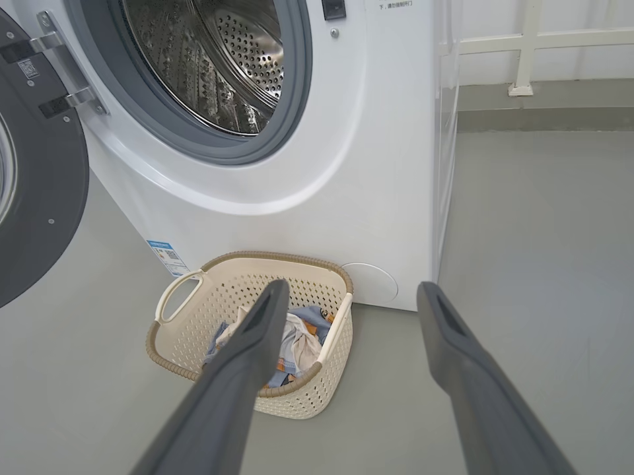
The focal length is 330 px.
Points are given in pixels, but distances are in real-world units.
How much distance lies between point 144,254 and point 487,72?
1142 mm

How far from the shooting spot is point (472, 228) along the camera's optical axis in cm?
66.3

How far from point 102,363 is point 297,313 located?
0.395 meters

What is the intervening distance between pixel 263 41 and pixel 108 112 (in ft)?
0.913

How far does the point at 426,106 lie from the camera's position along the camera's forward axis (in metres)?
0.300

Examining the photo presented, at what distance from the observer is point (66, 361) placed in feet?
2.144

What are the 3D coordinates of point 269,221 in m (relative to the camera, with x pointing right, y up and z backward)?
(-0.070, 0.023, -0.498)

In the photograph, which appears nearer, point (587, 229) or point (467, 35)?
point (587, 229)

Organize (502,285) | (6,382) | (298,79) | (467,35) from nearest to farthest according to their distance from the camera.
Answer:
(298,79) < (502,285) < (6,382) < (467,35)

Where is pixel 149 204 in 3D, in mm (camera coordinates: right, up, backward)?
(-290, 57, -585)

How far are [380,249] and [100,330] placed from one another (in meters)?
0.617

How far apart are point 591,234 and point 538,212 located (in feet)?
0.350

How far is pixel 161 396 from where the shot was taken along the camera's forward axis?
541mm

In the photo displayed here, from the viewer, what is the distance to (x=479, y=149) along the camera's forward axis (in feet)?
2.973

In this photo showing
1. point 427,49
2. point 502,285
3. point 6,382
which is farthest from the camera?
point 6,382

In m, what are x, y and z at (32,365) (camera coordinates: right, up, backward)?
(-0.570, -0.257, -0.667)

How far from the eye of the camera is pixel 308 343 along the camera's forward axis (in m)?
0.467

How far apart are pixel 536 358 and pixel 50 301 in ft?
3.391

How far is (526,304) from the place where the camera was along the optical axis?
1.646ft

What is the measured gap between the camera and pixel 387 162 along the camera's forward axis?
0.355 metres

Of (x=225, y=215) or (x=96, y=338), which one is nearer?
(x=225, y=215)

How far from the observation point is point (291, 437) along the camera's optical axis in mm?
441

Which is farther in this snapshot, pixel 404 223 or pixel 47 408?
pixel 47 408
